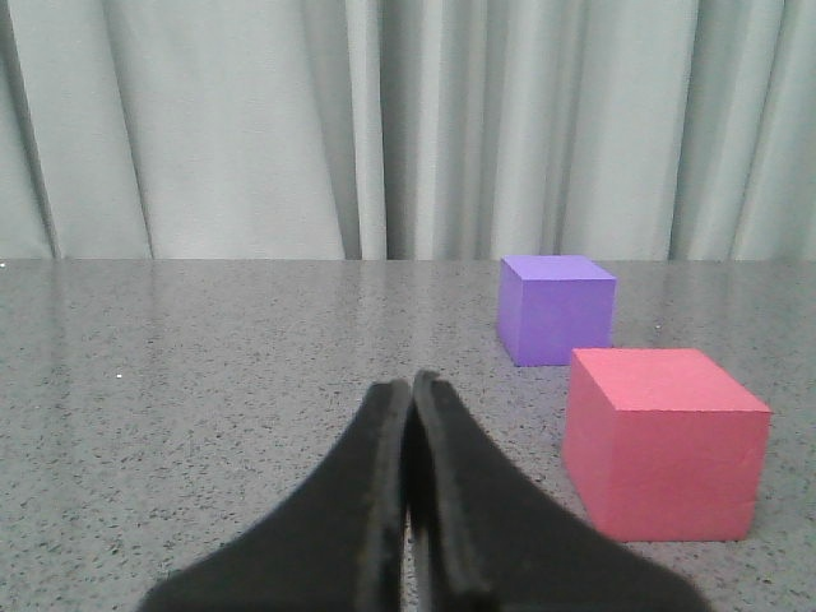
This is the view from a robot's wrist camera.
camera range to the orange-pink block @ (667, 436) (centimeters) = 23.9
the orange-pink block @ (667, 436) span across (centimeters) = 8.4
